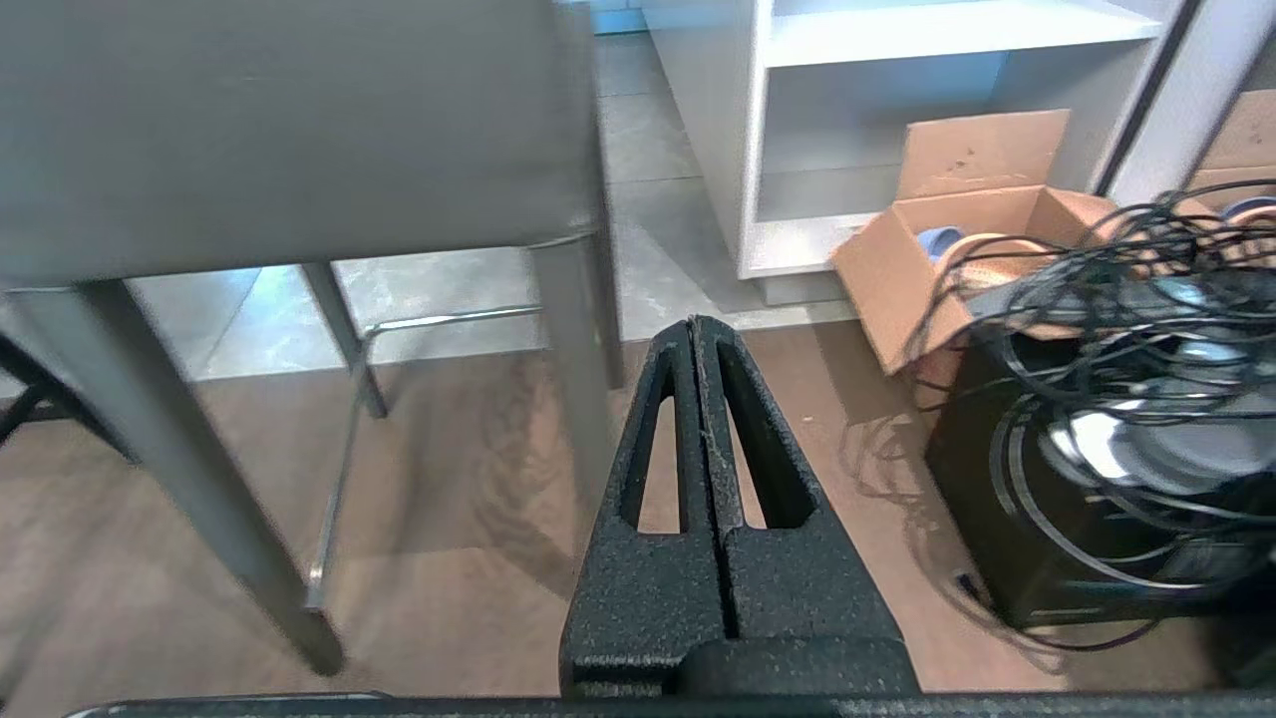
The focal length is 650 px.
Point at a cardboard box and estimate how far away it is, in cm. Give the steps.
Position in the image: (977, 158)
Edge pixels: (850, 294), (1064, 129)
Size in pixels = sqrt((1064 - 850)^2 + (294 - 129)^2) = 270 px
True size: about 40.0 cm
Distance from the camera = focal length * true size / size in pixels = 650 * 40.0 / 270 = 96.3 cm
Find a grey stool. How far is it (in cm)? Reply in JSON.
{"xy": [241, 133], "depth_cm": 34.4}
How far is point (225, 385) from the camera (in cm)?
111.5
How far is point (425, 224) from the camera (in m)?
0.393
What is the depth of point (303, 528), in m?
0.890
